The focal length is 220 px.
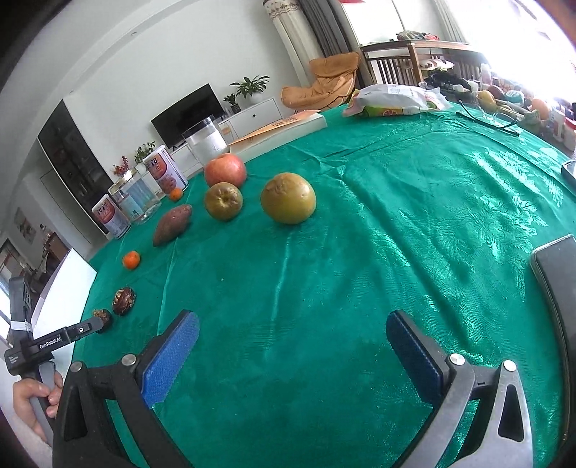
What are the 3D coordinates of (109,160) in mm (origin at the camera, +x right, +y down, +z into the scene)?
(-2490, -1197, 2102)

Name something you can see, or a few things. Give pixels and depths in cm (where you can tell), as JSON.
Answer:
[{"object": "green fruit", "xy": [288, 197], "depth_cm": 18.9}, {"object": "dark phone", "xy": [556, 273]}]

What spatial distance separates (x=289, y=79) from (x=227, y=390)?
301.9 cm

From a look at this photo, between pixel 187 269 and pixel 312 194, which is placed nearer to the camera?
pixel 312 194

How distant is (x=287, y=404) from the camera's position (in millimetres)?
107

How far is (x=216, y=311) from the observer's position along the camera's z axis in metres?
0.179

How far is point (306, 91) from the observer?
1722mm

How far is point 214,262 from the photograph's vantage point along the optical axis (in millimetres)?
227

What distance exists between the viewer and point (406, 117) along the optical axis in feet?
1.023

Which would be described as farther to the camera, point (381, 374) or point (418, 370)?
point (381, 374)

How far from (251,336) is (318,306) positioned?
0.053 meters

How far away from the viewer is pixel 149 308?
0.718ft

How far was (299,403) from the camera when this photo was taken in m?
0.106

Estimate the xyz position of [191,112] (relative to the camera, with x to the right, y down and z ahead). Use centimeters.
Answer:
(-122.7, -166.2, 215.9)

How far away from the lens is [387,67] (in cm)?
136.8

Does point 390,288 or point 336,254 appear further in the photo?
point 336,254

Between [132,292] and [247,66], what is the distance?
9.416 ft

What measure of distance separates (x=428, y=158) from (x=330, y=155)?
136 mm
